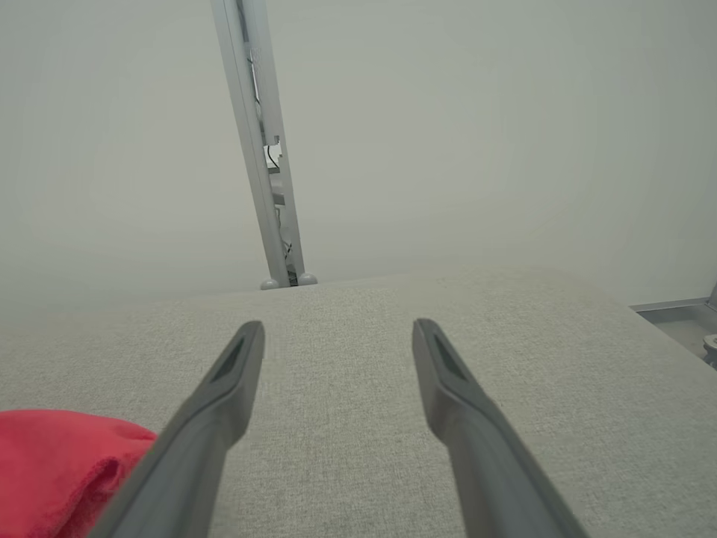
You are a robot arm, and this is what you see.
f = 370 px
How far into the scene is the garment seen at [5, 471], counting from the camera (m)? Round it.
0.14 m

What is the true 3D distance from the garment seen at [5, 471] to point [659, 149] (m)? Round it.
0.96 m

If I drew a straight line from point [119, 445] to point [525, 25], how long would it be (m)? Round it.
0.74 m

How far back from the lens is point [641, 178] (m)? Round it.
0.73 m

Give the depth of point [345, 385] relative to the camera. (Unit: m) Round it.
0.27 m

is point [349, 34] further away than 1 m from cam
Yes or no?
no

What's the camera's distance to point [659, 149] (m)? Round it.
0.71 m

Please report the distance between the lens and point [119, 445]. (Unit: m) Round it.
0.14 m

